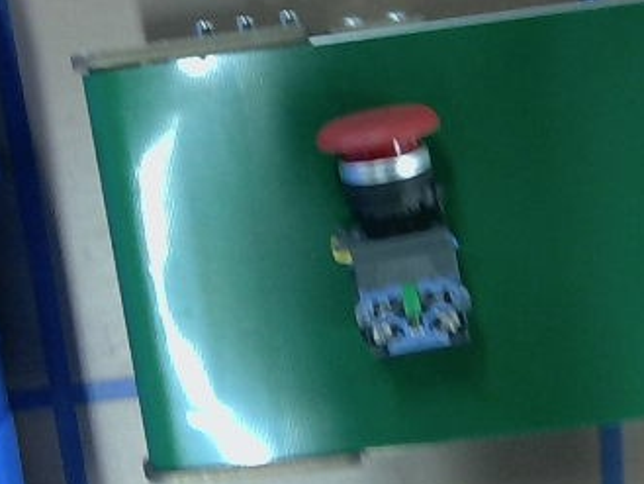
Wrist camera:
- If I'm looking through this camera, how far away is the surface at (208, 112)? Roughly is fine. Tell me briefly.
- Relative to the camera, the surface at (208, 112) sits at a depth of 31 centimeters.
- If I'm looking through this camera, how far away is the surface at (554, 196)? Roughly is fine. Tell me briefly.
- Relative to the camera, the surface at (554, 196) sits at a depth of 32 centimeters.
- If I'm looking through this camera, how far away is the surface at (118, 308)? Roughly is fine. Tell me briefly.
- Relative to the camera, the surface at (118, 308) sits at a depth of 40 centimeters.
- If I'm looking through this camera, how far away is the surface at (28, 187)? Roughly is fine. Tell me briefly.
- Relative to the camera, the surface at (28, 187) sits at a depth of 39 centimeters.
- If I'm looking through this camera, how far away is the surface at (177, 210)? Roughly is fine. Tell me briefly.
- Relative to the camera, the surface at (177, 210) sits at a depth of 32 centimeters.
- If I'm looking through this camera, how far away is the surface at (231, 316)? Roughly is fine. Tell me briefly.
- Relative to the camera, the surface at (231, 316) sits at a depth of 33 centimeters.
